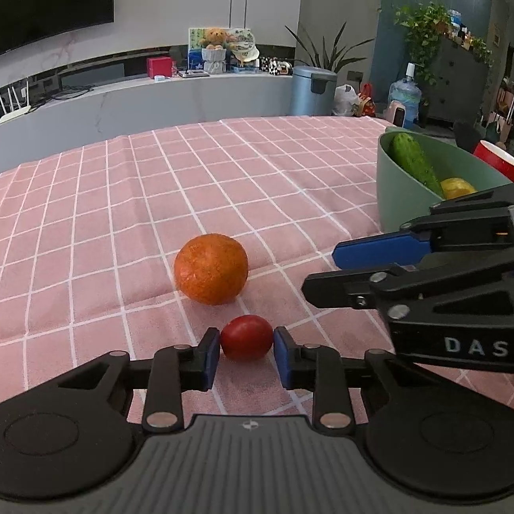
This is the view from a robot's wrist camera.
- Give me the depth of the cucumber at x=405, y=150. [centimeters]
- 24.5 centimeters.
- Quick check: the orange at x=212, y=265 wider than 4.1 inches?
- Nope.
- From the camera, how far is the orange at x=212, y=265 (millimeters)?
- 177 millimeters.
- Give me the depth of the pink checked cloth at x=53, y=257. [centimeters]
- 22.0 centimeters.
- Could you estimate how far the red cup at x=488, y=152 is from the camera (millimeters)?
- 279 millimeters.
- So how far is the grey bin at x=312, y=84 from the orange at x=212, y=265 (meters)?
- 1.488 meters.
